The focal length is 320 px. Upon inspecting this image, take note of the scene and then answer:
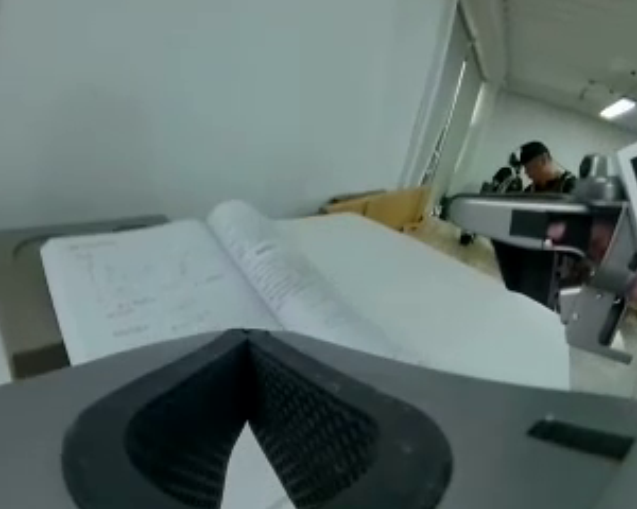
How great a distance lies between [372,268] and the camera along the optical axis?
24.53 inches

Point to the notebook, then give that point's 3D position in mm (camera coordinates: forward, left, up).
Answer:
(166,274), at (273, 136, -23)

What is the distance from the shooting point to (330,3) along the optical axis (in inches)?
27.99

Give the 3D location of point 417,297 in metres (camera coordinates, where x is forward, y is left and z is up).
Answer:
(0.565, -0.168, -0.076)

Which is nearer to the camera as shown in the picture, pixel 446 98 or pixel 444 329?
pixel 444 329

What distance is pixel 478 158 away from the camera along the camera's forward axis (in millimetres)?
4920

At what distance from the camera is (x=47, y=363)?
180 mm

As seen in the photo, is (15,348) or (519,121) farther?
(519,121)

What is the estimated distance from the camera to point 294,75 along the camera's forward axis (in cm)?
73.5

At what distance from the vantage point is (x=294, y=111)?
80.5 centimetres

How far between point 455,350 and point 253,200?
60.0cm

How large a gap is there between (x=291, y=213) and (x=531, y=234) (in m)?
0.86

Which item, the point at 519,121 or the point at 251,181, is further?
the point at 519,121

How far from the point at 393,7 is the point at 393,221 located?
1169mm

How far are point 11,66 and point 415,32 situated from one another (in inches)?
61.36

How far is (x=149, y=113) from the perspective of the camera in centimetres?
46.7

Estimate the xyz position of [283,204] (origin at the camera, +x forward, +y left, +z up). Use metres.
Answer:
(0.977, 0.105, 0.152)

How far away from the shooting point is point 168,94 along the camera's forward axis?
47.8cm
